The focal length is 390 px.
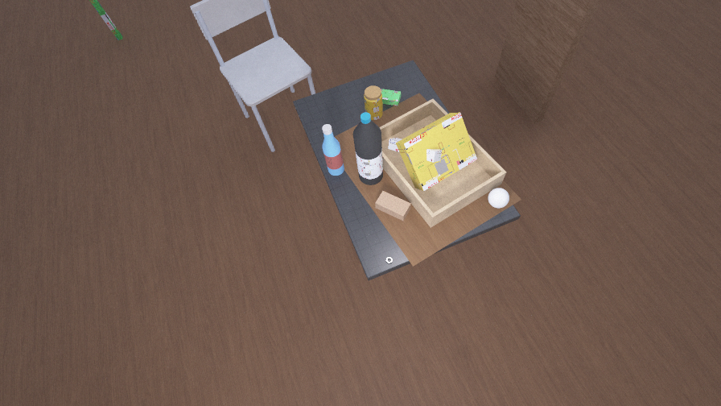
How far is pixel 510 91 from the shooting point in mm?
2683

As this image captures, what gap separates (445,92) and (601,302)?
1622mm

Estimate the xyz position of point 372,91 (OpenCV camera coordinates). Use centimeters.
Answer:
(4.3, -41.1, 144.6)

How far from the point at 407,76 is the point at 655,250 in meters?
1.653

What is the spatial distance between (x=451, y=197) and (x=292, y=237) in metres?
1.212

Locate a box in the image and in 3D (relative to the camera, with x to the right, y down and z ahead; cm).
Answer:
(390,97), at (12.0, -41.9, 155.6)

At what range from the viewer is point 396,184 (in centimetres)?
138.7

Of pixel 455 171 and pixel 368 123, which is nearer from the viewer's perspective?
pixel 368 123

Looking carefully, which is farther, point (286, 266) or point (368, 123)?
point (286, 266)

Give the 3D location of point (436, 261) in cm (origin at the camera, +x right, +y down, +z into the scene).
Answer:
(41.9, 32.1, 216.3)

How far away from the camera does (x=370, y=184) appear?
139.3 cm

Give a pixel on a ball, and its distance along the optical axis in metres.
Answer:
(498, 197), 1.263 metres

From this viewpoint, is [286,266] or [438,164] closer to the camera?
[438,164]

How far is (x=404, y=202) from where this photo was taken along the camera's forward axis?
1308mm

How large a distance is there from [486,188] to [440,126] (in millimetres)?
256

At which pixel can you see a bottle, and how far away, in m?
(368, 151), 1.220 m

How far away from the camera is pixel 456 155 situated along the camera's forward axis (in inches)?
52.28

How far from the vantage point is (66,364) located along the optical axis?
2.043 metres

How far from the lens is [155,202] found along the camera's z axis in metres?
2.493

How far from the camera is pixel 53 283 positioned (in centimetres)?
227.1
